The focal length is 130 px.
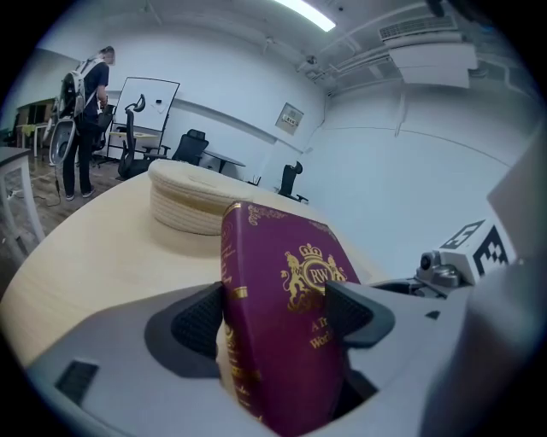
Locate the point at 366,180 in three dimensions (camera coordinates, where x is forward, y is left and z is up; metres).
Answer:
(1.400, -1.178, 0.493)

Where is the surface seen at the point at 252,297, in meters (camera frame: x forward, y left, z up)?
(0.069, 0.013, -0.047)

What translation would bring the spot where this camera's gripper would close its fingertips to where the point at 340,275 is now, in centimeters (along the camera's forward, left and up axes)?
(0.4, -5.8, -0.3)

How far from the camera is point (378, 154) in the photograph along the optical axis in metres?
1.27

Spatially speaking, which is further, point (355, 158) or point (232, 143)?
point (232, 143)

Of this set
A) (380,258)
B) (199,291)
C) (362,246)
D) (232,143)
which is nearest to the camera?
(199,291)

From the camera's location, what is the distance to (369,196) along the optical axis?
1.34m

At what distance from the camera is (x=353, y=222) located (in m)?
1.47

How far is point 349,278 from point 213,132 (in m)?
2.83

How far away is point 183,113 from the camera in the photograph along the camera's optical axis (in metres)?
1.65

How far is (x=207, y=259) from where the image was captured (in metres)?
0.18

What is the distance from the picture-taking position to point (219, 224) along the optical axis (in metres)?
0.22

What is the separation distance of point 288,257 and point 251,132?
278.7 centimetres

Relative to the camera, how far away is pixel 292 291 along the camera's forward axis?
8.4 centimetres

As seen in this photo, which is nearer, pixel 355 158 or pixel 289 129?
pixel 355 158

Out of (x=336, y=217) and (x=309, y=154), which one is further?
(x=309, y=154)

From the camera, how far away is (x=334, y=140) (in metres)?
1.97

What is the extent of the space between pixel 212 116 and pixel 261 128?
95.3 cm

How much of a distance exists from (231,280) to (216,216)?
0.16m

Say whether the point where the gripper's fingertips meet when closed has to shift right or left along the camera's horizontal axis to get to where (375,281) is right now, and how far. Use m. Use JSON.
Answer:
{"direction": "right", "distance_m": 0.334}

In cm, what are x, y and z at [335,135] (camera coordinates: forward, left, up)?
(196.4, -111.7, 153.1)

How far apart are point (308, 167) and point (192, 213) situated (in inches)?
104.65

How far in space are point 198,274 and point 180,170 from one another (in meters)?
0.19

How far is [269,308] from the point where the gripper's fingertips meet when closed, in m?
0.04

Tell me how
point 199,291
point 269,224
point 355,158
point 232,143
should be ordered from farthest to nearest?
point 232,143, point 355,158, point 269,224, point 199,291

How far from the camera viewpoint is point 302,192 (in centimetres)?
247.1

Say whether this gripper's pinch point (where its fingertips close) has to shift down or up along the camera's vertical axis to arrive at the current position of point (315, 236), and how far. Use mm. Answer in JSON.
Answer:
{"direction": "up", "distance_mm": 35}
